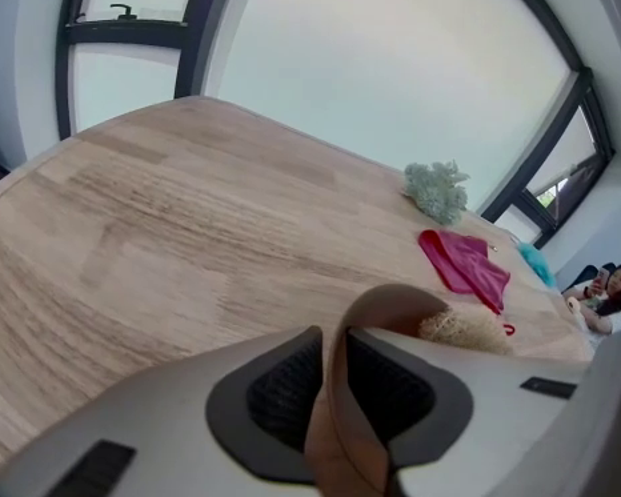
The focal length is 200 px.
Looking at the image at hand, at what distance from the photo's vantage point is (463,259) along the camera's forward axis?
260mm

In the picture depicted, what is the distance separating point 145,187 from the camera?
157 mm

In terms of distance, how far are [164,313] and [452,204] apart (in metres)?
0.432

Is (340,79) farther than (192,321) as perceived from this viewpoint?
Yes

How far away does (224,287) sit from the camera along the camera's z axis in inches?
5.22

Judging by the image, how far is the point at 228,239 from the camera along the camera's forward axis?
6.24 inches

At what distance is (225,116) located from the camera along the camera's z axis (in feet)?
1.111

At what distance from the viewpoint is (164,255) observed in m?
0.128

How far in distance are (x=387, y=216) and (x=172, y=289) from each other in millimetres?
273

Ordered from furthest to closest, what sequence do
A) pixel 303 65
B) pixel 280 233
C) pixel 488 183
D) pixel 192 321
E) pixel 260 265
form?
1. pixel 488 183
2. pixel 303 65
3. pixel 280 233
4. pixel 260 265
5. pixel 192 321

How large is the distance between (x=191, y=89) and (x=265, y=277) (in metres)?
0.821

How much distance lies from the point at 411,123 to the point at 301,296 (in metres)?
0.872

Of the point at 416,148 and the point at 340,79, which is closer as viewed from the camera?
the point at 340,79

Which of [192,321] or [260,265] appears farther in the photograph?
[260,265]

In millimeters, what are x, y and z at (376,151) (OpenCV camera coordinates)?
(284, -421, 776)

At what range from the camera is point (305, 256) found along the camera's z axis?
6.96 inches

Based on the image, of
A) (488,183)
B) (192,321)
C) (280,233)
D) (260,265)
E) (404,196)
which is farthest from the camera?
(488,183)

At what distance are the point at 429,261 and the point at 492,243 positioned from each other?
1.227ft

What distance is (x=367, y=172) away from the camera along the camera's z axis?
1.277 feet

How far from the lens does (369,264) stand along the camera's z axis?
0.199 metres

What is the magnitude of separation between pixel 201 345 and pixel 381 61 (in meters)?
0.896

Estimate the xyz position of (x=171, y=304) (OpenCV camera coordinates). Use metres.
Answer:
(-0.085, 0.036, 0.111)

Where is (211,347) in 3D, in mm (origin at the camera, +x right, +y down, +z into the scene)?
(-56, 57, 106)
